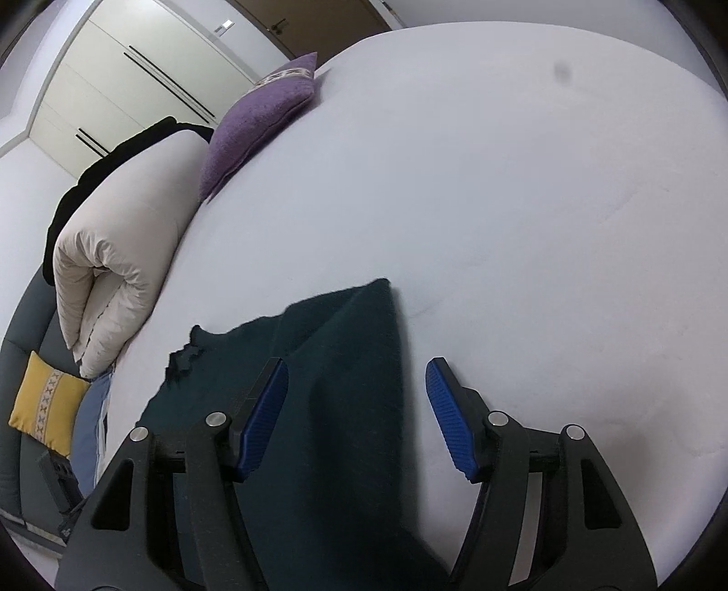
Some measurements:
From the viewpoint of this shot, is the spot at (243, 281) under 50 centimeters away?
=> yes
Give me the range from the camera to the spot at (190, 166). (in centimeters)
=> It's roughly 83.5 centimeters from the lens.
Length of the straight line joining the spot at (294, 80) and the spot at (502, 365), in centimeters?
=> roughly 87.1 centimeters
